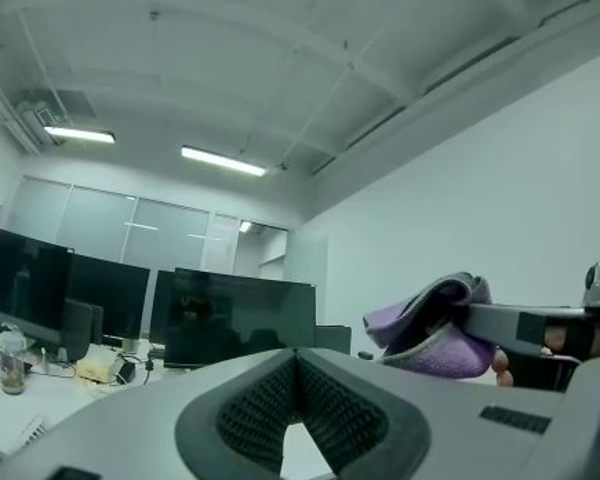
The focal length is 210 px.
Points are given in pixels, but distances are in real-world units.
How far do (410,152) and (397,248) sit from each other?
3.940ft

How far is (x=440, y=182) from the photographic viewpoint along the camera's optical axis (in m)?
1.775

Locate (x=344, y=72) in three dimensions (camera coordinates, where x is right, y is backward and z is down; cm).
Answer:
(43.9, -174.2, -166.1)

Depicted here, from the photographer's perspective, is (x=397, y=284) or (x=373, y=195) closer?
(x=397, y=284)

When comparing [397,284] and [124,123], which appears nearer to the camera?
[397,284]

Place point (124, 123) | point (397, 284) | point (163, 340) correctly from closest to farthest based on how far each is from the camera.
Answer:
1. point (163, 340)
2. point (397, 284)
3. point (124, 123)

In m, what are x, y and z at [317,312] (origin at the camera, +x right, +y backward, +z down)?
(0.270, -2.997, 1.080)

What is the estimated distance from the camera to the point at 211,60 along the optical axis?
2.085 metres

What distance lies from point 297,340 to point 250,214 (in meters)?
3.155

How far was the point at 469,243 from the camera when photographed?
143.7 centimetres

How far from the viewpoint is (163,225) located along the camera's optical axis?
10.186 feet

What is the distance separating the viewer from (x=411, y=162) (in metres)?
2.138

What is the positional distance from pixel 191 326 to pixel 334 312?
2265mm

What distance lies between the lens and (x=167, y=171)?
10.646 feet

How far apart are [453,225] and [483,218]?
271 millimetres

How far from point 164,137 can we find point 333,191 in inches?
129.53

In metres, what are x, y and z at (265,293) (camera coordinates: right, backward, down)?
(-0.154, -0.909, 0.238)

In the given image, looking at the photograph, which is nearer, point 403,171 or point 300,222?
point 403,171

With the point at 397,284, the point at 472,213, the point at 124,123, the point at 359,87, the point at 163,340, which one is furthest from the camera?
the point at 124,123

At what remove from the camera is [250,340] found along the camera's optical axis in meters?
0.804

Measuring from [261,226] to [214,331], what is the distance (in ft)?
11.182

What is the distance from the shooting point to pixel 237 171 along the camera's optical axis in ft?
12.508

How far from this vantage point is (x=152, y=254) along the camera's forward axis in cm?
294.4
